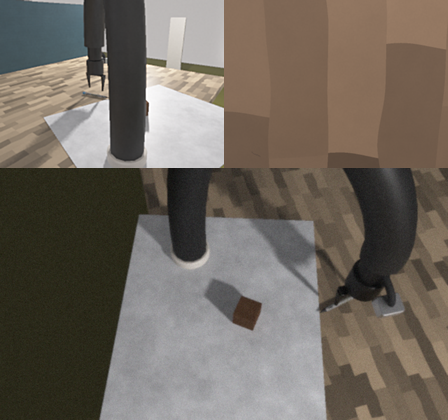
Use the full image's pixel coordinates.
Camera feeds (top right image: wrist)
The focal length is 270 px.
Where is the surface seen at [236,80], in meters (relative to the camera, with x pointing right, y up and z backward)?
(-0.043, 0.001, -0.113)

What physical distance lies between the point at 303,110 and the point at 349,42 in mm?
35

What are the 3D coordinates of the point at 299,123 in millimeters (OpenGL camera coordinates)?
(-16, -18, -118)

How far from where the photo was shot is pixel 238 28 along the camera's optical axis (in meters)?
0.110

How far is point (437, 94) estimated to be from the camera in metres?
0.122

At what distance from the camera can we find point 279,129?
0.387 ft

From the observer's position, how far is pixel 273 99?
0.379 ft

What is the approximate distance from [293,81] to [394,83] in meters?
0.044

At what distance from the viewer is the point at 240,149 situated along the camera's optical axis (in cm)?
11.8

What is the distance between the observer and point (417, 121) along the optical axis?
123 millimetres

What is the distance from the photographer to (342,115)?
0.392 ft

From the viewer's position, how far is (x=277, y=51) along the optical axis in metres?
0.113

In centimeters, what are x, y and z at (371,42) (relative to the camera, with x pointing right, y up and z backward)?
(1.5, 1.8, -11.6)

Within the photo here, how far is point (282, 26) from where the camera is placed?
0.365 ft
